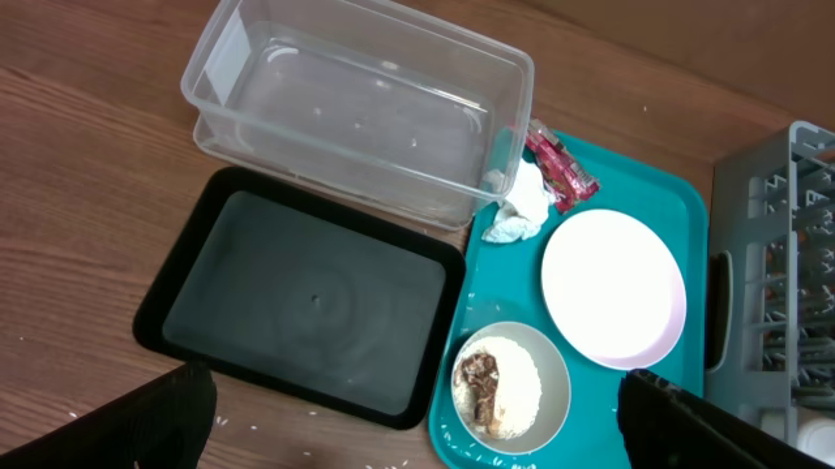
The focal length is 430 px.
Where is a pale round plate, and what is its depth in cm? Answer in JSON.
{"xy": [613, 282], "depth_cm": 50.7}
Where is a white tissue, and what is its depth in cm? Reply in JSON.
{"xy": [529, 201], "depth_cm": 47.9}
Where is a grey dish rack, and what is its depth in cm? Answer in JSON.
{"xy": [770, 358], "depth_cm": 43.0}
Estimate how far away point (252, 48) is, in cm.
46.9
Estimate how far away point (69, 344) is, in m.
0.375
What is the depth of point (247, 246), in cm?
43.2
